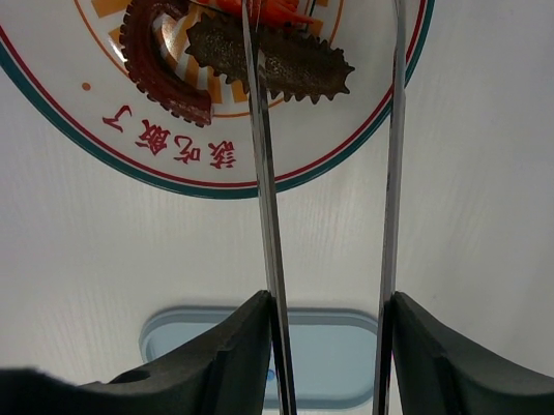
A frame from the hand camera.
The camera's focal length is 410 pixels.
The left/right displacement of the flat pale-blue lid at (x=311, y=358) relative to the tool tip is 1.7 cm to the left.
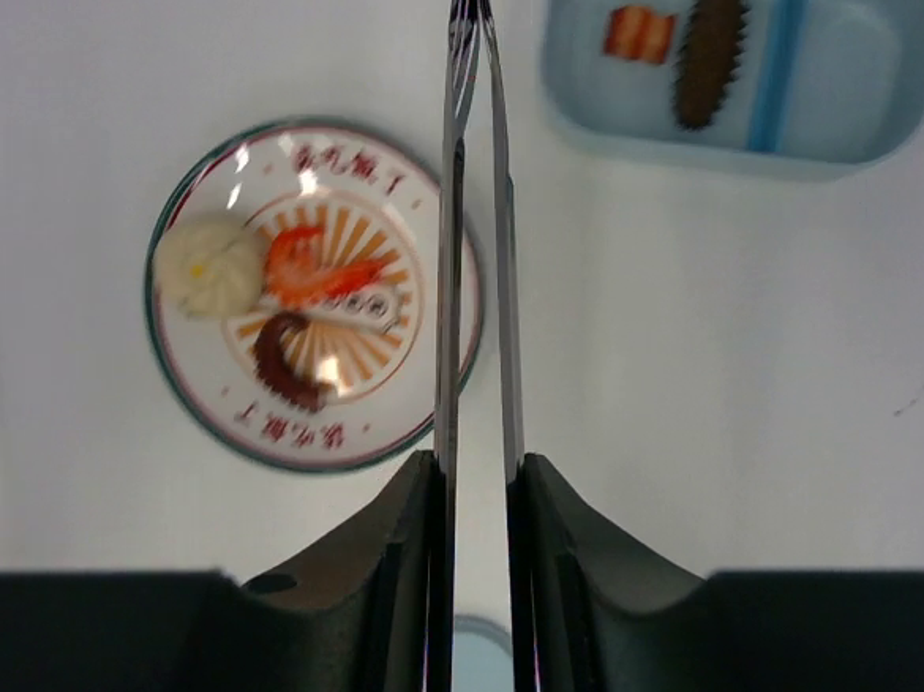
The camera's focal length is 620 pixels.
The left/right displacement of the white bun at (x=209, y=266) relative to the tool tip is 14.6 cm to the left.
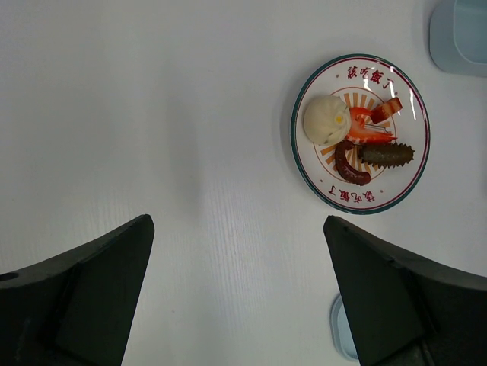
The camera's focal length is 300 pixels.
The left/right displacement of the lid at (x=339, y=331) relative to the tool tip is 12.6 cm to the right.
